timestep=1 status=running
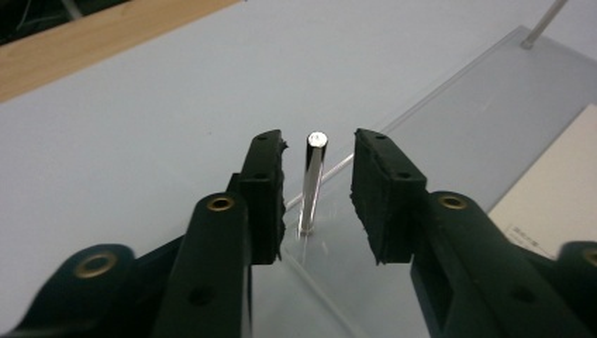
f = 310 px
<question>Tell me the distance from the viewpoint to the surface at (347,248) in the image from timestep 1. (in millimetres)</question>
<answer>Roughly 141 millimetres</answer>
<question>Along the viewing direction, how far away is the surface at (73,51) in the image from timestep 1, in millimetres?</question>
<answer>Roughly 244 millimetres</answer>
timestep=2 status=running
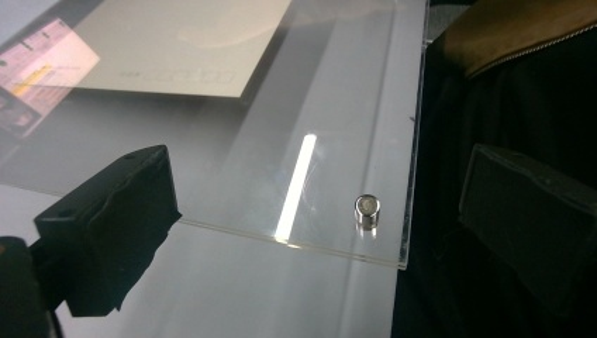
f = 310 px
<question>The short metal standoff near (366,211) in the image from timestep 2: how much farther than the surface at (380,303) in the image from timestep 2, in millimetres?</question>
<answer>Roughly 24 millimetres</answer>
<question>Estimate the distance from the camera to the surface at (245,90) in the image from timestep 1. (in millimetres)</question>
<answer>Roughly 198 millimetres</answer>
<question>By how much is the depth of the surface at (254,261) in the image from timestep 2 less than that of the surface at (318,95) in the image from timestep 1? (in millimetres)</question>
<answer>53 millimetres</answer>
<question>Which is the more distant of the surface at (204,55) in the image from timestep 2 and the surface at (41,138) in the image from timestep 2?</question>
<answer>The surface at (204,55) in the image from timestep 2</answer>
